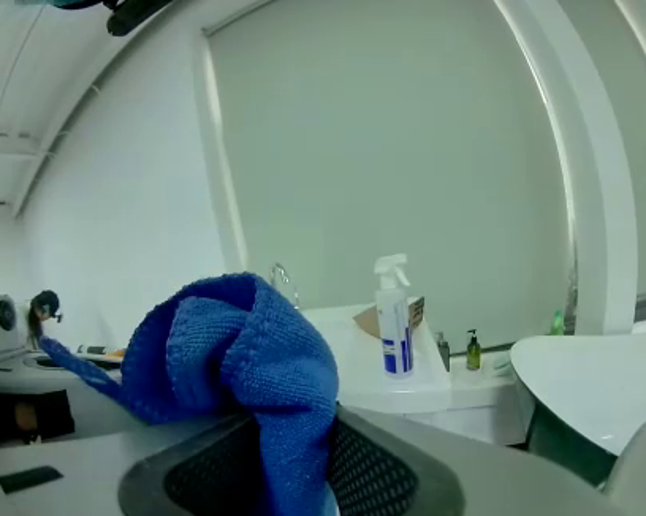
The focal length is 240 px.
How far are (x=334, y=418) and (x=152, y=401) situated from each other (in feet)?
0.274

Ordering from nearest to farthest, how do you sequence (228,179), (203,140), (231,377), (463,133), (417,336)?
1. (231,377)
2. (417,336)
3. (463,133)
4. (203,140)
5. (228,179)

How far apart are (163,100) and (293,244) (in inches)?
44.93

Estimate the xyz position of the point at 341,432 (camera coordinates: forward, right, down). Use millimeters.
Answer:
(76, 8, 65)

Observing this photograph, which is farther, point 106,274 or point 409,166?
point 106,274

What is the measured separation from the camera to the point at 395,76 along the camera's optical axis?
0.958 meters

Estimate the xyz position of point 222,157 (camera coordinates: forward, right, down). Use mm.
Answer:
(1149, -509, -536)

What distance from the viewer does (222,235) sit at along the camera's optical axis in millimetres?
1059

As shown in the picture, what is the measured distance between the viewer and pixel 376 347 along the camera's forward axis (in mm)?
614

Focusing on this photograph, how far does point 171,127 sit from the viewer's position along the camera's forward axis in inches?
42.36

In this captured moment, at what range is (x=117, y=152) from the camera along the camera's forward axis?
1210mm

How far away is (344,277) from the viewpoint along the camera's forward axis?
1083 millimetres

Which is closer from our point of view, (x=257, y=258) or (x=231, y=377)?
(x=231, y=377)

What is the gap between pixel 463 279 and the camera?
0.975m

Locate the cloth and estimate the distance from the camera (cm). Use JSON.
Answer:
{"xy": [246, 349], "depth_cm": 7.1}

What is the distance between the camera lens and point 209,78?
44.76 inches

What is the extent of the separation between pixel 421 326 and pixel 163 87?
5.723 feet

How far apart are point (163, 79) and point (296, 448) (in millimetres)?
1778
